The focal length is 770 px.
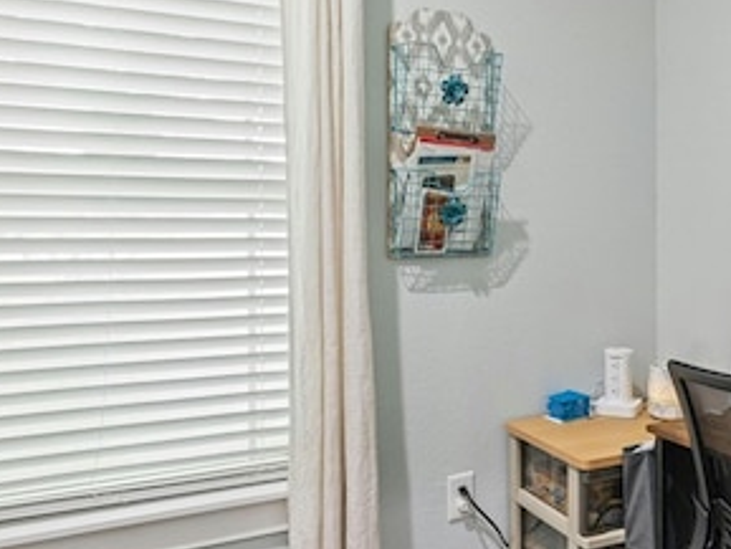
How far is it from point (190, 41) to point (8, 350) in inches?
31.8

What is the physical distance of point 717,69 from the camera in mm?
2108

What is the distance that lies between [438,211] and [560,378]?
65 centimetres

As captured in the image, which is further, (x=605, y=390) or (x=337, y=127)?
(x=605, y=390)

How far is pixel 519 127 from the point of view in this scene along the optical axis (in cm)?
219

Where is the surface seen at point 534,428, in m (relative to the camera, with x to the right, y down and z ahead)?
(0.48, 0.43, 2.12)

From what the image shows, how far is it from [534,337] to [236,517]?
36.9 inches

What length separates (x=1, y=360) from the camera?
6.09 feet

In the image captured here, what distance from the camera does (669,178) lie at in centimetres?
232

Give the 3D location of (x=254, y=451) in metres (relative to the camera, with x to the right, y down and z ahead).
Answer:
(-0.26, 0.44, 2.04)

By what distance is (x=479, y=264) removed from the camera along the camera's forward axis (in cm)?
218

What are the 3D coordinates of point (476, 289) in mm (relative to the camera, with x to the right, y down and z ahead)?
(329, 43, 2183)

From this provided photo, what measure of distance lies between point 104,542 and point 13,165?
0.87 metres

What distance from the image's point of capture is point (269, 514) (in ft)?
6.65

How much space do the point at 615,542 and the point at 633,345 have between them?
2.32 ft

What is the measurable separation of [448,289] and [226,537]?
2.75ft

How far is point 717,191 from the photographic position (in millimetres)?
2126

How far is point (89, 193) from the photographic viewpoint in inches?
74.1

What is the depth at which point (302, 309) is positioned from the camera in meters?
1.87

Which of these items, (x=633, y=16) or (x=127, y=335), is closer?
(x=127, y=335)

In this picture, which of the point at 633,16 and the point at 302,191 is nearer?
the point at 302,191
